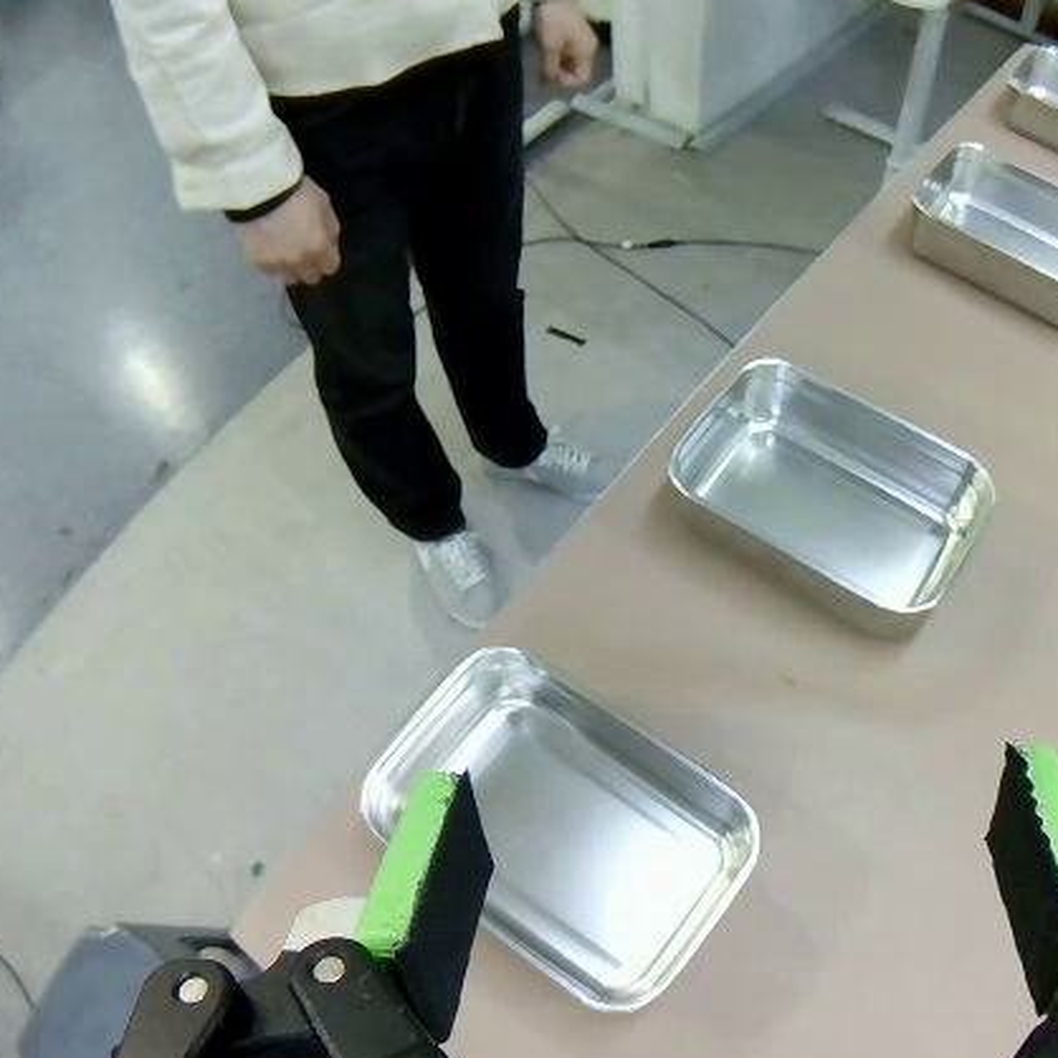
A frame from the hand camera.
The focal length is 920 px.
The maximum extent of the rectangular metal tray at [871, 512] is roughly 19 centimetres.
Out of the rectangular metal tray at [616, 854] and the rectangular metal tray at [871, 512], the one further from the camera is the rectangular metal tray at [871, 512].
